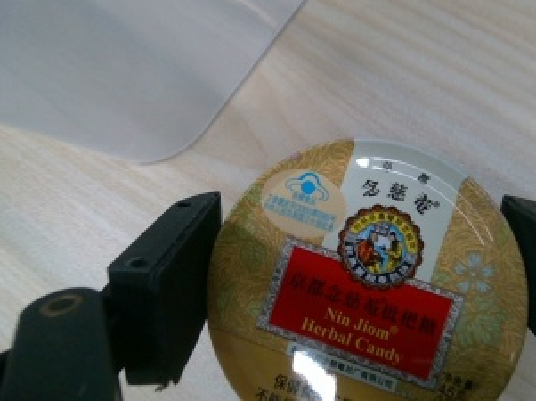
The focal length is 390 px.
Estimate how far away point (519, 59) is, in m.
0.134
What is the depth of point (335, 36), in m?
0.140
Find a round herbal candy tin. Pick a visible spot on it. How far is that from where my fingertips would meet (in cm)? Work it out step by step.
Where the fingertips would meet: at (350, 209), depth ≈ 11.2 cm
Round herbal candy tin: at (369, 289), depth ≈ 7.1 cm
Forward = object depth - fingertip depth = 7.1 - 11.2 = -4.1 cm
Right of the fingertips ≈ 0.0 cm
Down from the fingertips ≈ 1.2 cm
Total distance = √(forward² + right² + down²) = √((-4.1)² + 0.0² + 1.2²) = 4.3 cm
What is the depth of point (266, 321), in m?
0.072
